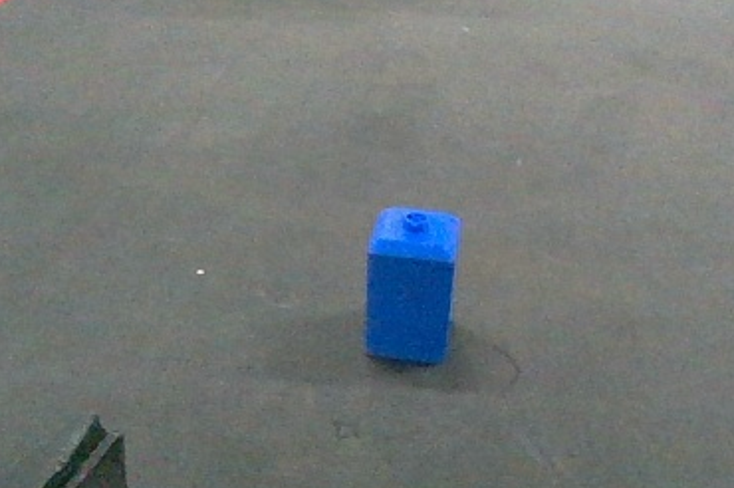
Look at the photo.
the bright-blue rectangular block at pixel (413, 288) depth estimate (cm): 41
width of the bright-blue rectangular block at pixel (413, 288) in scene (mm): 44
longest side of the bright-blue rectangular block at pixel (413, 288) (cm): 8
